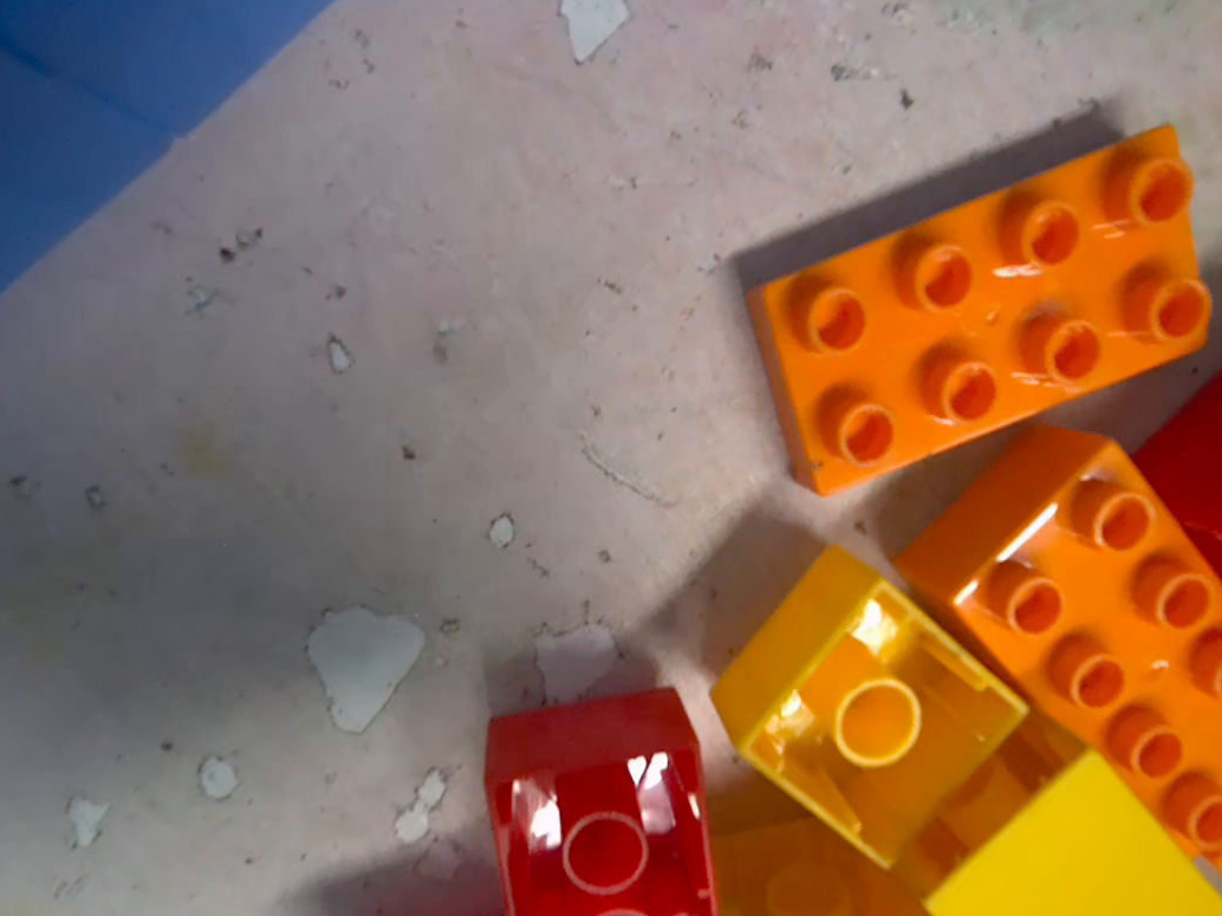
I'm wondering whether the orange brick at pixel [994, 312] is less wide than 0.5 inches.

no

Check the length of the orange brick at pixel [994, 312].

approx. 2.6 inches

